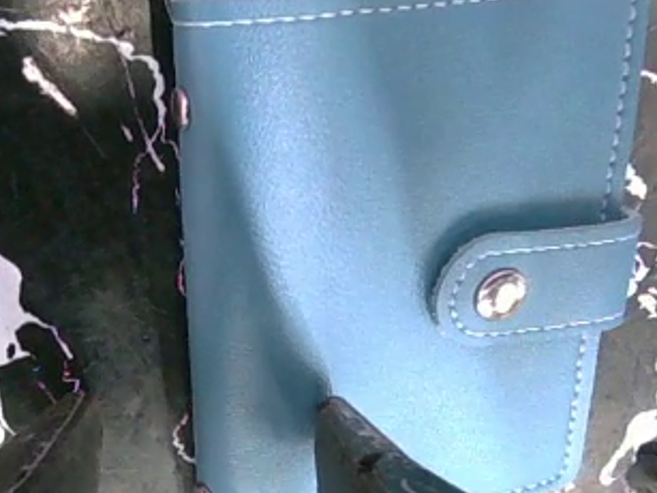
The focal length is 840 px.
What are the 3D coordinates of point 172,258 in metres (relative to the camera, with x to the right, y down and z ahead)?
(-0.027, 0.002, 0.143)

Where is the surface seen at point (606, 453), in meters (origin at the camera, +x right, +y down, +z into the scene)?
(0.064, 0.048, 0.200)

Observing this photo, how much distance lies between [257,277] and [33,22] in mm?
53

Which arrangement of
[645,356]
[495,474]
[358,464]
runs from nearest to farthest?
1. [358,464]
2. [495,474]
3. [645,356]

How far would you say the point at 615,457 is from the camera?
0.202 m

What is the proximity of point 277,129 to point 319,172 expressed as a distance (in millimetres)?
10

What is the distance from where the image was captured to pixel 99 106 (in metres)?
0.131

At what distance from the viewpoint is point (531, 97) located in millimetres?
142

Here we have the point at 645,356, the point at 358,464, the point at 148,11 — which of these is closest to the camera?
the point at 358,464

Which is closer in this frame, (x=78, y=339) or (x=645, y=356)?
(x=78, y=339)

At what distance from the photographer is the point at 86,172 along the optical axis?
0.133 metres

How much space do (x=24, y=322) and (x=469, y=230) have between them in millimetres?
77

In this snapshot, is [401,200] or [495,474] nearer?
[401,200]

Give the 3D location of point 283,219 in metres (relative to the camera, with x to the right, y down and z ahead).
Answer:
(-0.007, -0.004, 0.134)

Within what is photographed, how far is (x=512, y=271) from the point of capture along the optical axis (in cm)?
14.8

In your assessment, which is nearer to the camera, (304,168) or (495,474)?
(304,168)

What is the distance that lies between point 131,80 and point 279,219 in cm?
3.2

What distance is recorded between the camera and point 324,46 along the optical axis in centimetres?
12.7

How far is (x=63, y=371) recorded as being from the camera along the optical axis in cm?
14.2

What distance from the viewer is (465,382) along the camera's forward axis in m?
0.159

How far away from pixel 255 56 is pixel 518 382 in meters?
0.081

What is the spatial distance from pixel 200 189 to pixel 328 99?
24mm

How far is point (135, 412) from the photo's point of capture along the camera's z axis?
150 mm
